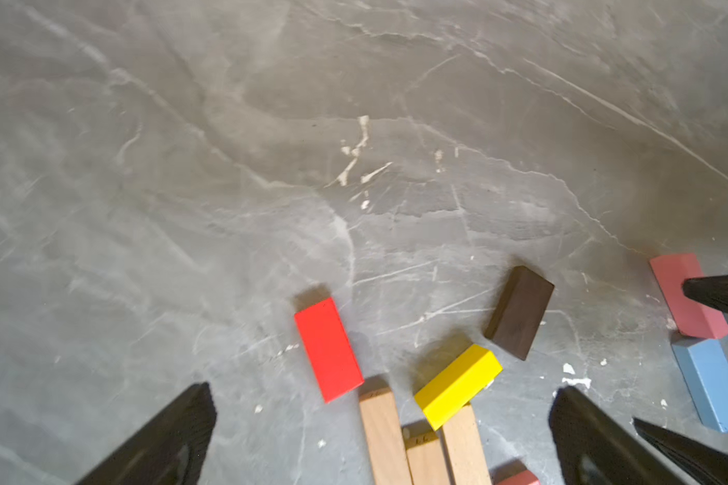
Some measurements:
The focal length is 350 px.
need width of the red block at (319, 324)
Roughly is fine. 1 inch
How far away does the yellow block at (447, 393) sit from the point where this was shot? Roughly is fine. 9 inches
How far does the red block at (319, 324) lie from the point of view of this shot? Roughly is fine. 10 inches
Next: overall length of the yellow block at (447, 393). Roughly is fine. 2 inches
